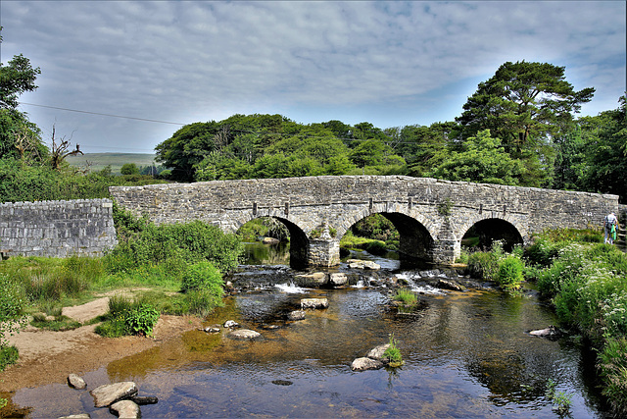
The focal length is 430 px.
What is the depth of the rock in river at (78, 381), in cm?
730.9
